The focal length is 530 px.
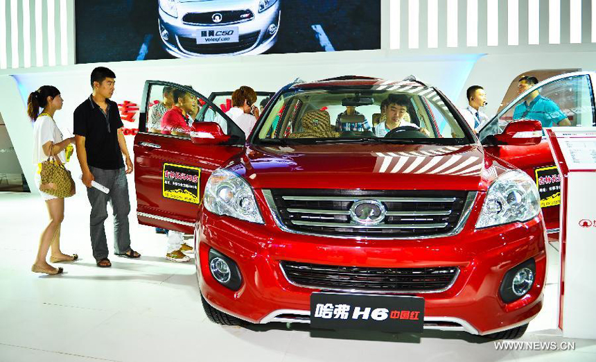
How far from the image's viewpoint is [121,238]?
4.25 meters

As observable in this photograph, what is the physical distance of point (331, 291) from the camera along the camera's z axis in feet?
6.52

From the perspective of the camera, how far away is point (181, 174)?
3467mm

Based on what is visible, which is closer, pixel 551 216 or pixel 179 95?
pixel 551 216

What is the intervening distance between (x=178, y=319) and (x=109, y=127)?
1.69 m

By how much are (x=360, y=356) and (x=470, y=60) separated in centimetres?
545

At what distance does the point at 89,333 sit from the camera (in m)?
2.67

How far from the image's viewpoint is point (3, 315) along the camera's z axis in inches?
116

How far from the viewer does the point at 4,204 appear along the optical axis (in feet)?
25.8

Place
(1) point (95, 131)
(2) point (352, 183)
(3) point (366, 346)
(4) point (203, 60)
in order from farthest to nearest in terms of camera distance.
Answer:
(4) point (203, 60), (1) point (95, 131), (3) point (366, 346), (2) point (352, 183)

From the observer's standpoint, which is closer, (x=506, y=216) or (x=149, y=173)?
(x=506, y=216)

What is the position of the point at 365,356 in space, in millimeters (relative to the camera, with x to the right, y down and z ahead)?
(303, 786, 2371)

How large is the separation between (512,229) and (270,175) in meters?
0.96

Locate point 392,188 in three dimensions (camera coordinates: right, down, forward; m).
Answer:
(0.37, 0.03, 2.04)

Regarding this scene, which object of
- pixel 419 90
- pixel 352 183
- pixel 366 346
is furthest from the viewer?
pixel 419 90

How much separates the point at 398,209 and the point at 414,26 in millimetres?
5488

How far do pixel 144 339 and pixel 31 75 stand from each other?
780 cm

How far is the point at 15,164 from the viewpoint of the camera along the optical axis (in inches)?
381

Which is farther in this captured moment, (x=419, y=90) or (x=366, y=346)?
(x=419, y=90)

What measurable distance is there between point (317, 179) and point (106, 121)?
237 cm

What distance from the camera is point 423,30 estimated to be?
6.92m

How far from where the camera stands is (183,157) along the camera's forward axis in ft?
11.4

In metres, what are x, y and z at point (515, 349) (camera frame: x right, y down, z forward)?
(1.01, 0.78, 2.46)
